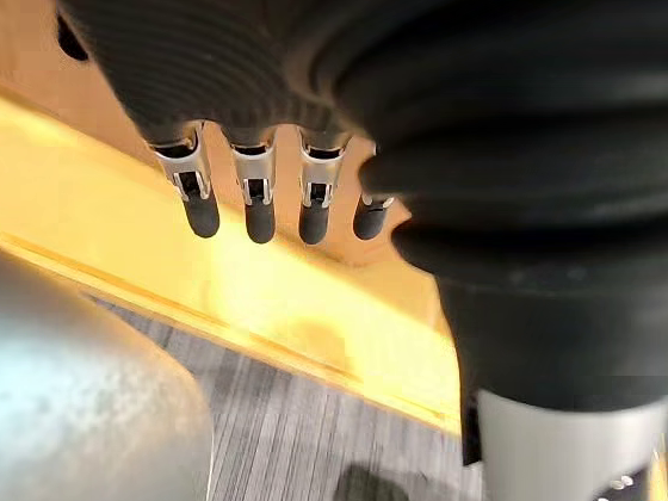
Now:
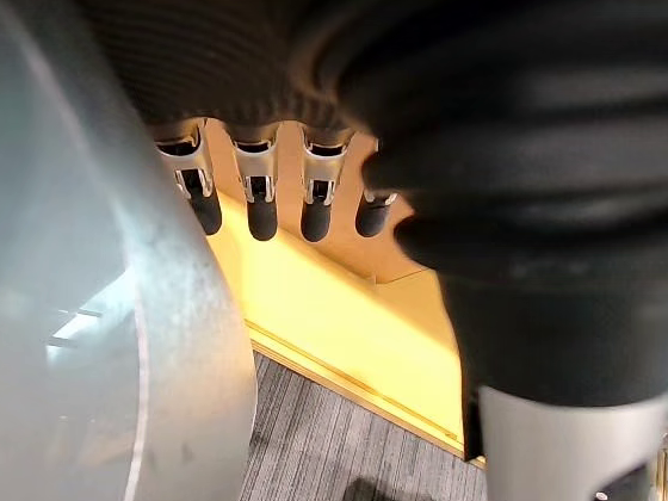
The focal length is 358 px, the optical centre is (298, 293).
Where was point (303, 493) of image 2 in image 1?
[298, 484]
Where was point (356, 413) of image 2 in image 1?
[344, 399]
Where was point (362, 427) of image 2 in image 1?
[351, 412]
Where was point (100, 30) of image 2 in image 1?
on the gripper
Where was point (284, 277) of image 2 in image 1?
[261, 271]
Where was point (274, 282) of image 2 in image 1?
[251, 277]
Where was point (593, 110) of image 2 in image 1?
on the gripper
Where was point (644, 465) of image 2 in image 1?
on the gripper
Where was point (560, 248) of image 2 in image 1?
on the gripper
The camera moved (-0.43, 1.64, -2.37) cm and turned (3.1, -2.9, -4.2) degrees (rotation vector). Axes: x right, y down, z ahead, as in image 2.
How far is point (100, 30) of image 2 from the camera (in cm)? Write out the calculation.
Same point in image 1: it moves with the camera, so can't triangulate
Depth ≈ 6.3 cm
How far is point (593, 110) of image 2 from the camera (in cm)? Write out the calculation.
Same point in image 1: it moves with the camera, so can't triangulate
Depth ≈ 4.5 cm
